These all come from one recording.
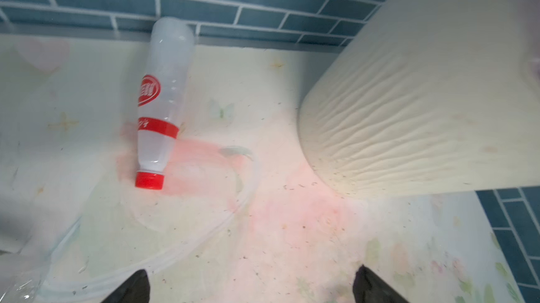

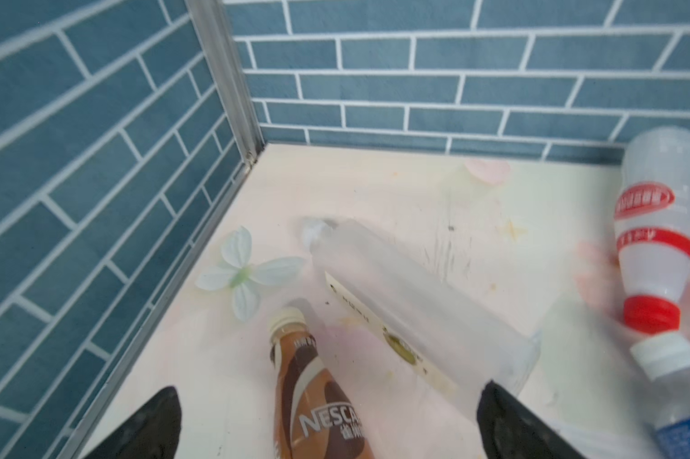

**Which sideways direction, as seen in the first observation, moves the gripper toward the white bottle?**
left

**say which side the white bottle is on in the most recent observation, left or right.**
right

